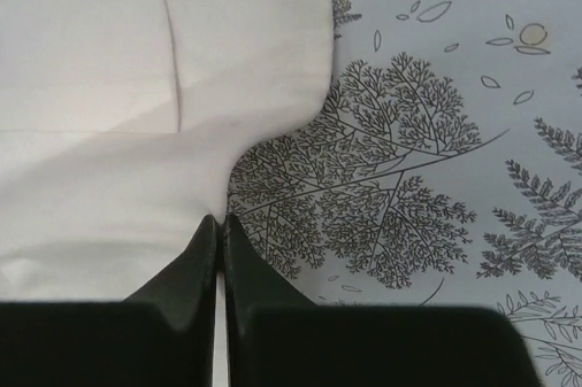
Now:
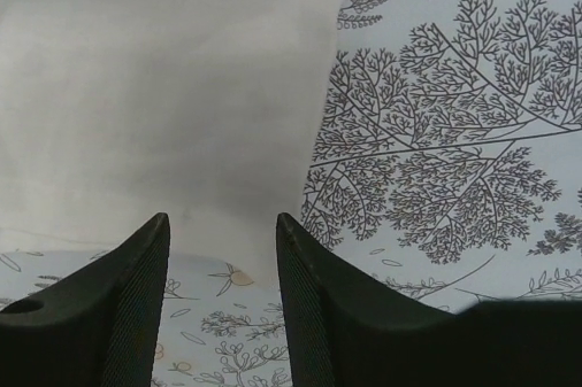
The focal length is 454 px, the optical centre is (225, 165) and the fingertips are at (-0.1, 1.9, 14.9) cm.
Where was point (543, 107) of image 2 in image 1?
[412, 140]
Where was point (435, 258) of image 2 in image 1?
[388, 283]
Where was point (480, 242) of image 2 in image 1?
[422, 266]
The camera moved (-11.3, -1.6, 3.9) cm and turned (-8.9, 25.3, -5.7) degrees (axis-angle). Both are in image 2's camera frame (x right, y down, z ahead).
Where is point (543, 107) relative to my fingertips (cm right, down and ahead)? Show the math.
Match in image 1: (412, 140)
Lens distortion: small
Corrected for the turn = (412, 140) rotated by (8.9, -25.3, 5.7) degrees = (208, 80)
Parallax in x = 208 - 543 = -335 px
Pixels from centre = 208 - 225 = -17 px
Depth = (focal length * move right - pixels from centre * move ahead) / parallax = (454 * (-11.3) - (-17) * 3.9) / (-335) = (-5130.2 - (-66.3)) / (-335) = -5063.9 / (-335) = 15.1 cm
Right of the camera = (x - centre x) * depth / focal length = (543 - 225) * 15.1 / 454 = 10.6 cm
Down from the camera = (y - centre y) * depth / focal length = (107 - 165) * 15.1 / 454 = -1.9 cm
Offset = (right, down, depth) - fingertips = (10.6, -1.9, 15.1) - (-0.1, 1.9, 14.9) = (10.7, -3.8, 0.2) cm
Between the fingers? no
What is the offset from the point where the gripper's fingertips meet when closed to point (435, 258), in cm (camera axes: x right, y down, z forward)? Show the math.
Match in image 1: (388, 283)
Lens distortion: small
Corrected for the turn = (388, 283) rotated by (8.9, -25.3, 5.7) degrees = (171, 210)
Parallax in x = 171 - 435 = -264 px
Pixels from centre = 171 - 225 = -54 px
Depth = (focal length * move right - pixels from centre * move ahead) / parallax = (454 * (-11.3) - (-54) * 3.9) / (-264) = (-5130.2 - (-210.6)) / (-264) = -4919.6 / (-264) = 18.6 cm
Right of the camera = (x - centre x) * depth / focal length = (435 - 225) * 18.6 / 454 = 8.6 cm
Down from the camera = (y - centre y) * depth / focal length = (258 - 165) * 18.6 / 454 = 3.8 cm
Offset = (right, down, depth) - fingertips = (8.6, 3.8, 18.6) - (-0.1, 1.9, 14.9) = (8.7, 1.9, 3.7) cm
Between the fingers? no
